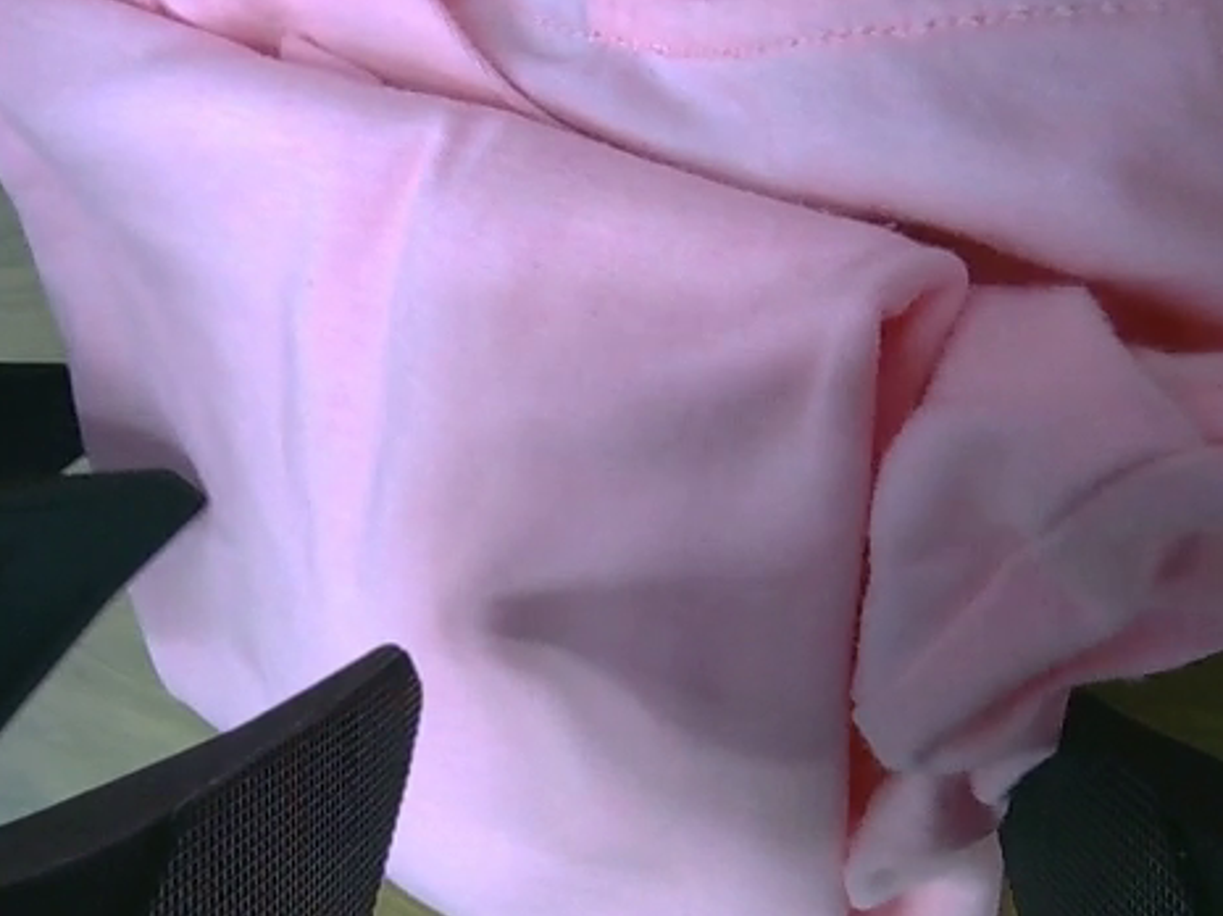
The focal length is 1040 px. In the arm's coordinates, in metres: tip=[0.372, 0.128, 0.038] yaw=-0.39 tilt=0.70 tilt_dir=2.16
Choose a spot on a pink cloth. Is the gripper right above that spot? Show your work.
Pink cloth: pixel (808, 330)
Going straight down, the gripper lands at: (688, 663)
Offset right in the picture ≈ 0.024 m
Offset up in the picture ≈ 0.056 m
Picture right, in the arm's axes = (cos(yaw), sin(yaw)) = (cos(-0.39), sin(-0.39)) = (0.925, -0.380)
Picture up, in the arm's axes = (-sin(yaw), cos(yaw)) = (0.380, 0.925)
Move = offset right · picture right + offset up · picture up = 0.024 · (0.925, -0.380) + 0.056 · (0.380, 0.925) = (0.043, 0.043) m
New position = tip + move = (0.372, 0.128) + (0.043, 0.043) = (0.415, 0.171) m
Distance to move = √(0.043² + 0.043²) = 0.061 m
Lined up (within 0.02 m)? 0.061 ≥ 0.02, so no
